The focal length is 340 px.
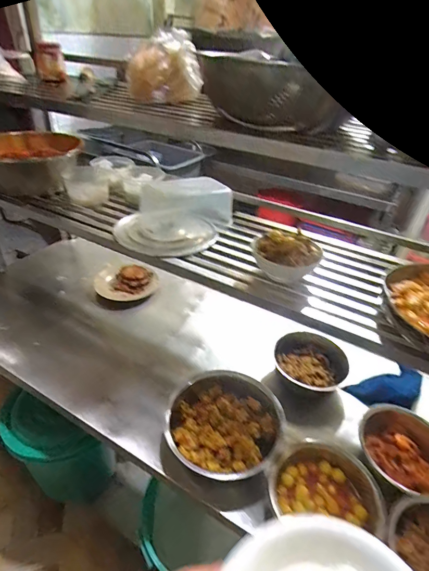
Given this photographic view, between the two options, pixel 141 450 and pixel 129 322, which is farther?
pixel 129 322

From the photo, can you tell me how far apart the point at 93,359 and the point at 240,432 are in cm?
56.8

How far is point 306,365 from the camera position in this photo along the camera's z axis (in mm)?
890

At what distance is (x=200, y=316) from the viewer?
1.14 meters

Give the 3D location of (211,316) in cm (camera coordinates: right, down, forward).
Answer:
(-1.2, 10.7, 117.3)

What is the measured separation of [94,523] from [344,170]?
6.767ft

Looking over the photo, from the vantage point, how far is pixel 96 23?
2.05 metres

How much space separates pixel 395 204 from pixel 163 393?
5.809 feet

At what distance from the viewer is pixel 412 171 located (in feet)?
5.94

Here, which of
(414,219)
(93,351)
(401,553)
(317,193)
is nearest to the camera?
(401,553)

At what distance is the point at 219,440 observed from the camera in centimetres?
70.0

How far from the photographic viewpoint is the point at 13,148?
1007mm

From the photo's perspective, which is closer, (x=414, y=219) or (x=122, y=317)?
(x=122, y=317)

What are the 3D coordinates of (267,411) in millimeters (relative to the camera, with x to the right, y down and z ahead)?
(117, 279, 754)

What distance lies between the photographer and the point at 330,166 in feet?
6.46

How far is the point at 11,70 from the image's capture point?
960 mm

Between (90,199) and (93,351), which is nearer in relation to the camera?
(90,199)

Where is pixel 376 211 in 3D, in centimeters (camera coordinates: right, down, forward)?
(96.7, -44.2, 202.4)

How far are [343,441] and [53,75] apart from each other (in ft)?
3.59

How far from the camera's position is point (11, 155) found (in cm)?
101.2

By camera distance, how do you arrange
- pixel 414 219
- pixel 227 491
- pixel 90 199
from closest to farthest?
pixel 227 491, pixel 90 199, pixel 414 219

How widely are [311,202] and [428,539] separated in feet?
6.31

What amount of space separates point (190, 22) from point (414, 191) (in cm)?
174.1
